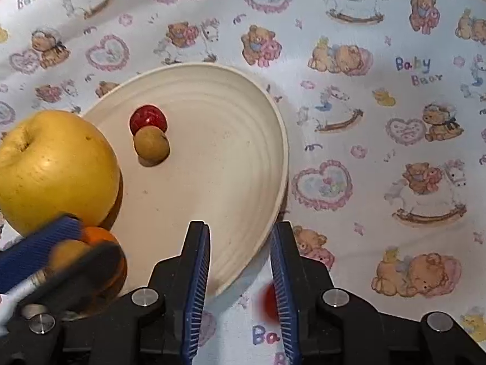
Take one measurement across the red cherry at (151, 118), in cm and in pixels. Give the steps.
True span ≈ 2.7 cm
Endpoints: (129, 120), (165, 118)
Apparent span = sqrt((165 - 129)^2 + (120 - 118)^2) = 36 px
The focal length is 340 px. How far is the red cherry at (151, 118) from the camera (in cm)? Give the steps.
Distance = focal length * true span / apparent span = 340 * 2.7 / 36 = 25.5 cm
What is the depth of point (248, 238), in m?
0.177
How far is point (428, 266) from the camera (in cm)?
14.9
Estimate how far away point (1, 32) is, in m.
0.211
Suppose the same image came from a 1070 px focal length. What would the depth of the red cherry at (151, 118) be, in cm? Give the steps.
Distance = focal length * true span / apparent span = 1070 * 2.7 / 36 = 80.2 cm
